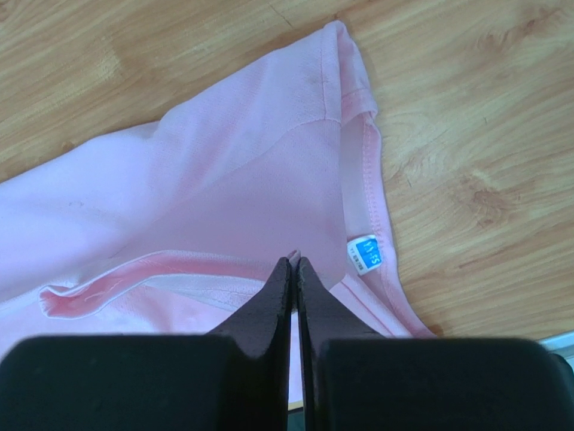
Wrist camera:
The distance between the lens and the small blue label at (x=366, y=252) is 10.4 inches.
Straight-line distance, point (x=159, y=142) to the small blue label at (x=366, y=252): 6.3 inches.
Looking through the camera, point (x=71, y=43) is about 10.3 inches away.
